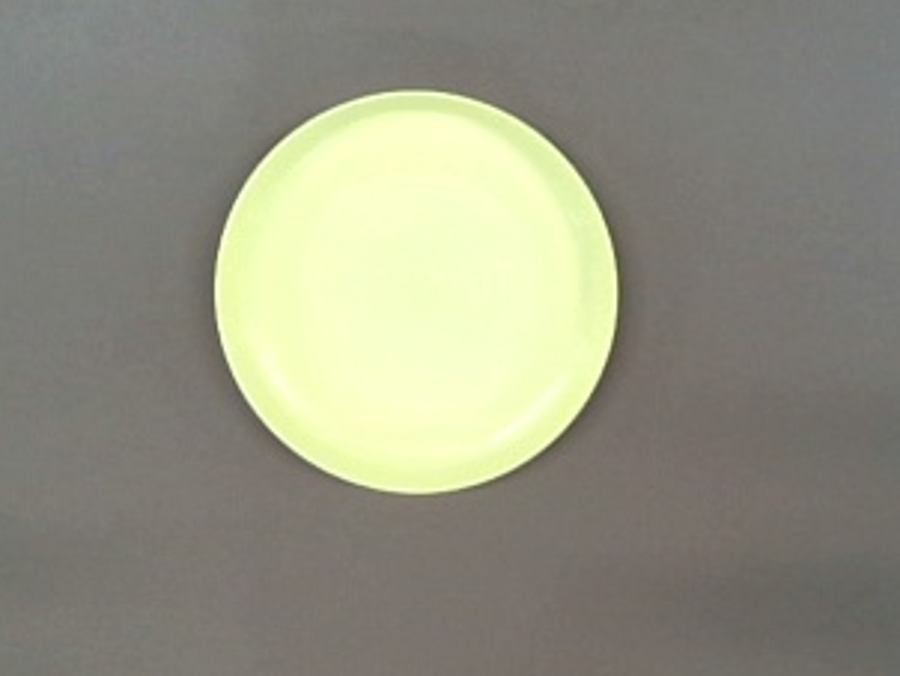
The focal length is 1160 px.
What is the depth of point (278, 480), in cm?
56.8
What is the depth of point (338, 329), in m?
0.543
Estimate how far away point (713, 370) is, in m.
0.547
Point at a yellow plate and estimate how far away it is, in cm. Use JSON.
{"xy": [418, 290], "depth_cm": 53.8}
